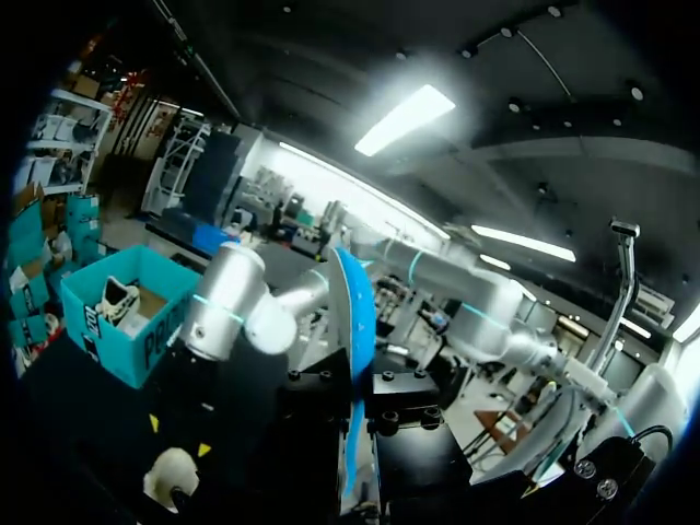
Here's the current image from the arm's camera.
By my estimate, point column 534, row 289 is 5.5 metres from the camera.
The extra depth of point column 509, row 208 over point column 444, row 388 is 1.8 metres.
The real-world distance between point column 534, row 289 and point column 438, row 199 is approximately 4.1 metres.
Between point column 372, row 191 and point column 268, row 97, the more distant from the lens is point column 372, row 191.
The depth of point column 438, row 199 is 5.5 metres.
The distance from the camera to point column 336, row 123 is 4.0 metres.
The distance separating point column 372, row 191 and point column 336, row 123 is roughly 1.9 metres.
